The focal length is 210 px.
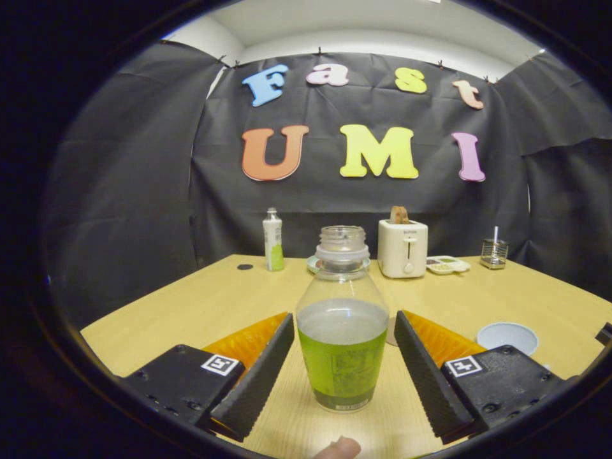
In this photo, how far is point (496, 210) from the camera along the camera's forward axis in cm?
66.8

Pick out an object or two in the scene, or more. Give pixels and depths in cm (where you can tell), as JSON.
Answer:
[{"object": "clear bottle", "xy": [342, 319]}, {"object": "teal plate", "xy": [313, 261]}, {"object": "pale blue round cup", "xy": [507, 336]}, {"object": "small tray", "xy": [448, 264], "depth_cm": 51.7}, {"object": "wire holder", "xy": [494, 253]}, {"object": "wooden table", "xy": [190, 312], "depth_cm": 33.0}]

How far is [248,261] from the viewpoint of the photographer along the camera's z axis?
0.749 m

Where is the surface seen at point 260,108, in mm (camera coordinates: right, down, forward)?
(-269, -688, 845)

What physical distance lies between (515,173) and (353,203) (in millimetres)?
961

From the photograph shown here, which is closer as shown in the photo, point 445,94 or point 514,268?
point 514,268

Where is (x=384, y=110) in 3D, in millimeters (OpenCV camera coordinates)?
(328, -643, 749)

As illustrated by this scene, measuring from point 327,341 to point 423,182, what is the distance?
2.779 ft

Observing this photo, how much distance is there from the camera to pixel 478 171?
680 millimetres

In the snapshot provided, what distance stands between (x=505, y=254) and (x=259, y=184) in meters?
1.000

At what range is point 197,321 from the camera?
0.988 feet

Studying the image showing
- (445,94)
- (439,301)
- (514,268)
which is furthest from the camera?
(445,94)

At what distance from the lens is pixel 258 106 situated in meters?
0.845

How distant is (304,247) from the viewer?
0.832 metres

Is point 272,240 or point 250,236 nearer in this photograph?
point 272,240

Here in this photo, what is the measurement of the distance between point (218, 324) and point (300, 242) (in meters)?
0.565

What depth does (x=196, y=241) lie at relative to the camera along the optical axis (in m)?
0.876

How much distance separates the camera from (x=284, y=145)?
32.64 inches
